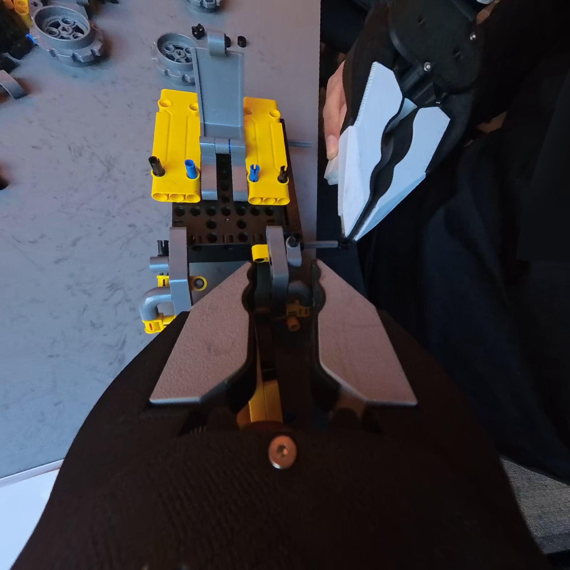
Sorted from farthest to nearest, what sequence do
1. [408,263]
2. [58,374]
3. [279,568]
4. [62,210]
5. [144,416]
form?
[408,263], [62,210], [58,374], [144,416], [279,568]

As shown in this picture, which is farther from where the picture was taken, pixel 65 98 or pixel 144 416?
pixel 65 98

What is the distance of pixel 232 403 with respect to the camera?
7.1cm

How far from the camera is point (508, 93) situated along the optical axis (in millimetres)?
245

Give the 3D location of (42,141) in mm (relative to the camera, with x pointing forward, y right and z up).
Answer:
(146, -148, 88)

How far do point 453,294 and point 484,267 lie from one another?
0.097ft

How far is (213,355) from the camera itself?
2.97 inches

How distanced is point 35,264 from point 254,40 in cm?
25.0

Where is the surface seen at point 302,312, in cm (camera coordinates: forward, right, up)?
(13.9, 1.0, -1.6)

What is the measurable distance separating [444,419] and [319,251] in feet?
0.63

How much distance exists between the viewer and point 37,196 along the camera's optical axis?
13.7 cm

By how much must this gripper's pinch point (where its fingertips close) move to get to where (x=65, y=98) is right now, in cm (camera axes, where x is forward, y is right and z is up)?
(0.4, -14.3, 10.7)

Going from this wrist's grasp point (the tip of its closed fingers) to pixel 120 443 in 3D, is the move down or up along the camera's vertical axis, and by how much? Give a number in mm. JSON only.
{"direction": "down", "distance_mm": 51}

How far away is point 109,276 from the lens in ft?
0.45

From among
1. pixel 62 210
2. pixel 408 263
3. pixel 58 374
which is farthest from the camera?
pixel 408 263

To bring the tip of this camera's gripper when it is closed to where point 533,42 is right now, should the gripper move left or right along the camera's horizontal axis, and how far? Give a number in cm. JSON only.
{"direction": "right", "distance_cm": 22.4}

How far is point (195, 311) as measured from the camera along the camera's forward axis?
9.3 centimetres

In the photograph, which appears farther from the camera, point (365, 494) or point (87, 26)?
point (87, 26)

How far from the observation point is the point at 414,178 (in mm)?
152

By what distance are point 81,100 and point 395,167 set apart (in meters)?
0.21

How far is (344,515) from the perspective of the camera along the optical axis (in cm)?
4.2

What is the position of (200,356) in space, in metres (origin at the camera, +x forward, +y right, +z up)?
(0.075, -0.027, -0.022)

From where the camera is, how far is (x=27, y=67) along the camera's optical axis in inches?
6.11

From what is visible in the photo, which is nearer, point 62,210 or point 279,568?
point 279,568

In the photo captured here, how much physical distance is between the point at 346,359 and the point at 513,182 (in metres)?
0.21

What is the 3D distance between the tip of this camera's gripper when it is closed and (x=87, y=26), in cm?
20.3

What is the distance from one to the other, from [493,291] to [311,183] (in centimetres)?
16.0
